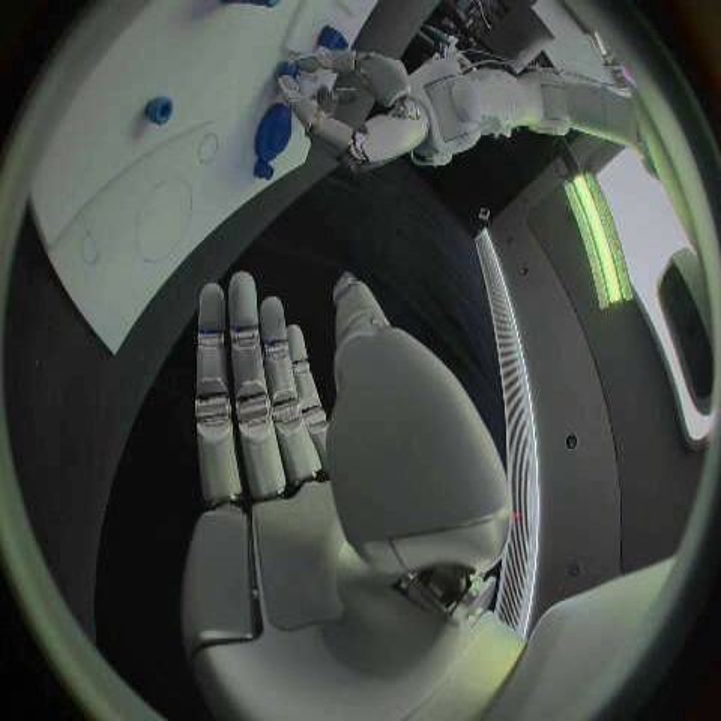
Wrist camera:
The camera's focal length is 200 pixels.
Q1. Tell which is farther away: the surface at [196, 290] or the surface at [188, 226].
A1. The surface at [196, 290].

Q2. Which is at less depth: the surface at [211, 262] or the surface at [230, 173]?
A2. The surface at [230, 173].

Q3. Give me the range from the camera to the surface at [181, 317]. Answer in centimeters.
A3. Around 21.3cm.

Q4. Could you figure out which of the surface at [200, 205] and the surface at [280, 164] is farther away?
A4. The surface at [280, 164].

